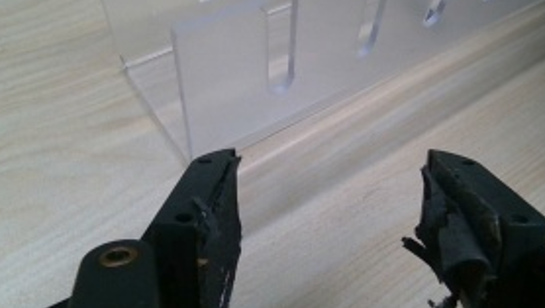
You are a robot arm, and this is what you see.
distance from camera to the point at 10,234 (centimeters): 15
distance from camera to the point at 277,181 (centimeters): 17
distance from camera to the point at 100,73 (centimeters): 20
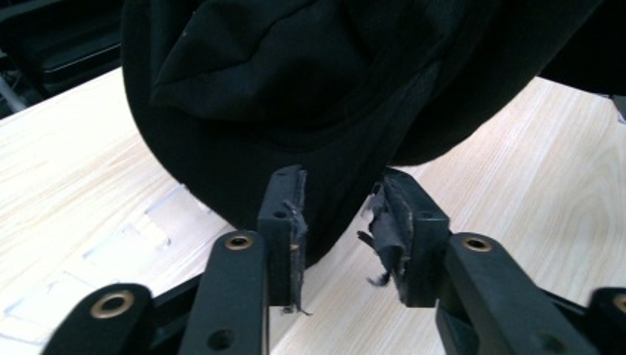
distance from camera to the point at 397,200 (centimeters): 9
distance from camera to the point at 259,311 (centimeters): 5
distance from camera to the point at 28,73 (centimeters): 94
